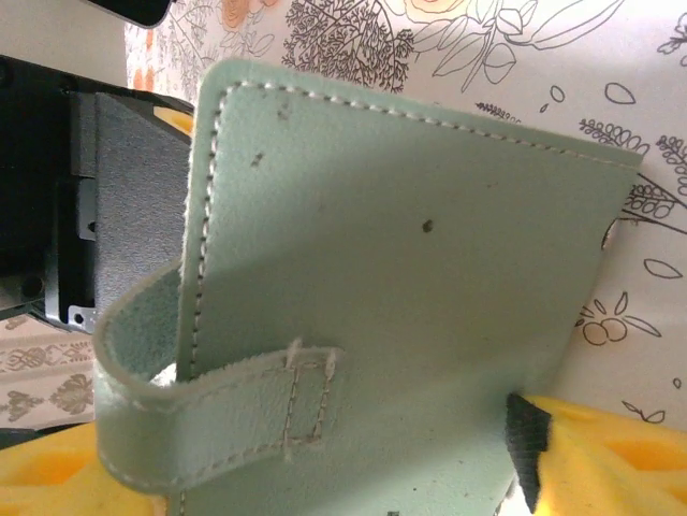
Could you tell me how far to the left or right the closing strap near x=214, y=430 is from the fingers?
1.9 cm left or so.

